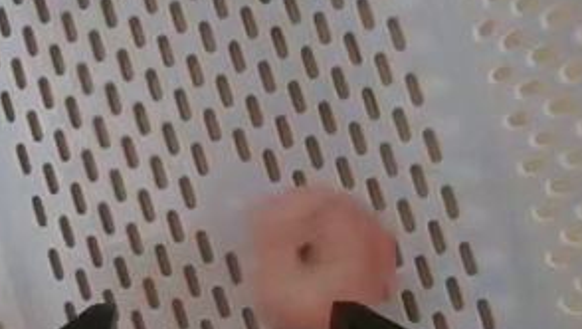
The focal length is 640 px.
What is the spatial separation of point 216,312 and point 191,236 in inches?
0.79

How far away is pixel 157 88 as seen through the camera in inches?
6.49

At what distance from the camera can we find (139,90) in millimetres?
162

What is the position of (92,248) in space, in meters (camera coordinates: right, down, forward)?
(-0.051, 0.022, 0.160)

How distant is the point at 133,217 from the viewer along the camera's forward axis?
0.160 m

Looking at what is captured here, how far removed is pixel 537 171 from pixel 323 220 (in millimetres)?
48

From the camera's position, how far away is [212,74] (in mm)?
164

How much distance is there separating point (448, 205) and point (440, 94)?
1.06 inches

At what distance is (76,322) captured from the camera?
0.302 feet

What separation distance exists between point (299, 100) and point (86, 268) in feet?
0.227

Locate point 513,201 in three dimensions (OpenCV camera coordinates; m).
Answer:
(0.051, 0.009, 0.164)

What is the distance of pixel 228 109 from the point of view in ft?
0.536

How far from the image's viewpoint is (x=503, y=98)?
0.160 m

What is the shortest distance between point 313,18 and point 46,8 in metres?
0.069

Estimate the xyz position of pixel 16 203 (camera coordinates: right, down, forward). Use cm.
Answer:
(-7.1, 1.0, 15.8)

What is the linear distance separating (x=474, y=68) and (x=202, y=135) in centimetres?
6.6

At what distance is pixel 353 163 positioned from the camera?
0.540 ft

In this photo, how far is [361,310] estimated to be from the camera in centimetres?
10.5
